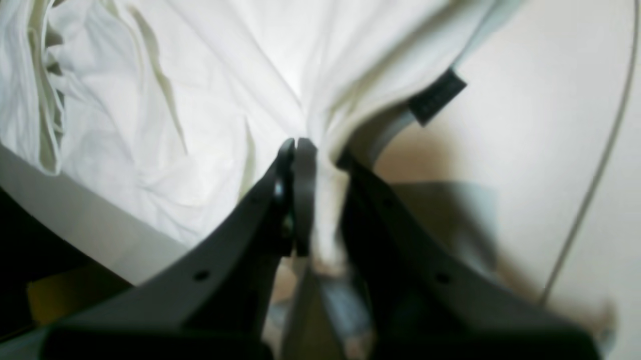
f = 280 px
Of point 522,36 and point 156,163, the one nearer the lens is point 522,36.
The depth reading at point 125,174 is one hundred eighty-one millimetres.
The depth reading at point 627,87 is seventy-nine millimetres.
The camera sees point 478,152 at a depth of one hundred millimetres.
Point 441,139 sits one hundred five millimetres from the camera.
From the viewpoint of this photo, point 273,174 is ninety-six millimetres away.
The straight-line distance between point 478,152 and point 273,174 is seventy-five millimetres.
